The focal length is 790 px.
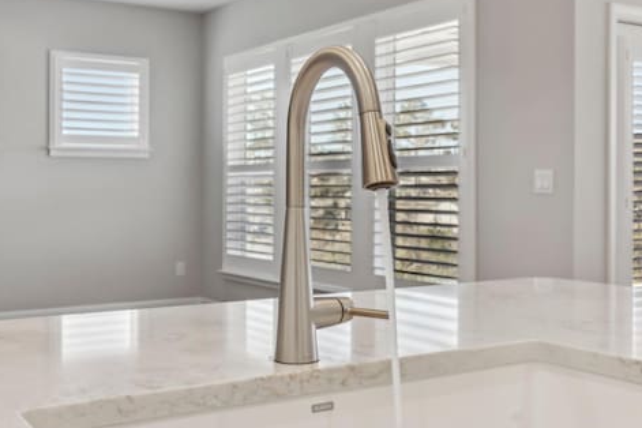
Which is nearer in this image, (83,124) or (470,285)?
(470,285)

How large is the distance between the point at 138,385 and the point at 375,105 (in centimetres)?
44

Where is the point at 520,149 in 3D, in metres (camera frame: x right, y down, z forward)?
(1.02, -0.33, 4.06)

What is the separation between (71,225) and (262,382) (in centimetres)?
590

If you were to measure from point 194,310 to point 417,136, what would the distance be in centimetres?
321

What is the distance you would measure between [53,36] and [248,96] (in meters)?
1.65

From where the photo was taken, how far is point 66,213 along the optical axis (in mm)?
6538

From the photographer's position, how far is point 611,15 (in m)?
3.90

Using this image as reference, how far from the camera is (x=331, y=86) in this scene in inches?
210

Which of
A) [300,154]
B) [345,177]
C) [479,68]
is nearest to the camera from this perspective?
[300,154]

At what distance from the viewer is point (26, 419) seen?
2.79 feet

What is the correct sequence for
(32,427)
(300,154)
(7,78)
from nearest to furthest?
(32,427), (300,154), (7,78)

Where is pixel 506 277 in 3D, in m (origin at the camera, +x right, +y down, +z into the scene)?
(0.97, 0.33, 4.16)

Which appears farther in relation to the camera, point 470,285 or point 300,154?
point 470,285

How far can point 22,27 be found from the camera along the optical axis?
6.29m

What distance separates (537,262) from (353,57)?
3270 mm

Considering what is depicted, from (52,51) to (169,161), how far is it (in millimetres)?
1348

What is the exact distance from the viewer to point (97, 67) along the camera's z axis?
6.58 metres

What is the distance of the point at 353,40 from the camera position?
511cm

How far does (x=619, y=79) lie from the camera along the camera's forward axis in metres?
4.00

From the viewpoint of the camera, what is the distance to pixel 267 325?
137 centimetres

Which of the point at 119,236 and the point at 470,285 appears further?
the point at 119,236

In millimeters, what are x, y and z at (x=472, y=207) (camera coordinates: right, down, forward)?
(820, -33, 4301)
